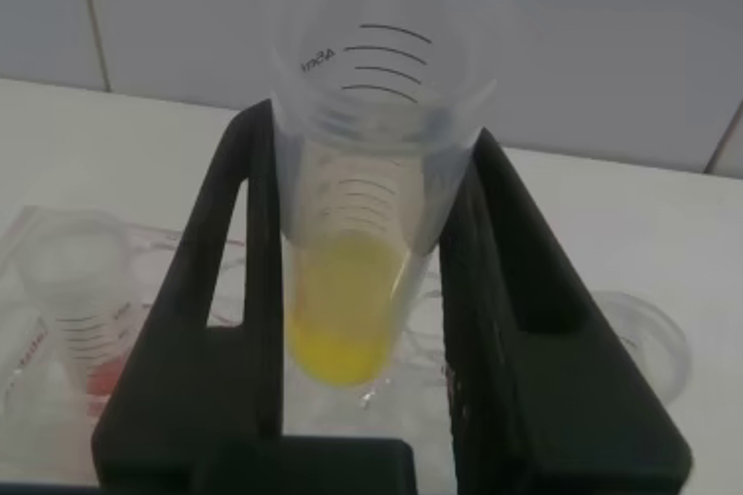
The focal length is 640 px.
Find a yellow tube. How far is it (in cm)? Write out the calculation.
Pixel: (371, 170)
Endpoints: (276, 161), (468, 161)
Apparent size = 468 − 276 = 192 px
Actual size ≈ 3.1 cm
Depth = focal length × actual size / apparent size = 640 × 3.1 / 192 = 10.3 cm
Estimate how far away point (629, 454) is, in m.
0.064
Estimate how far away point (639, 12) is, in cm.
34.1
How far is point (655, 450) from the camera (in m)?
0.064
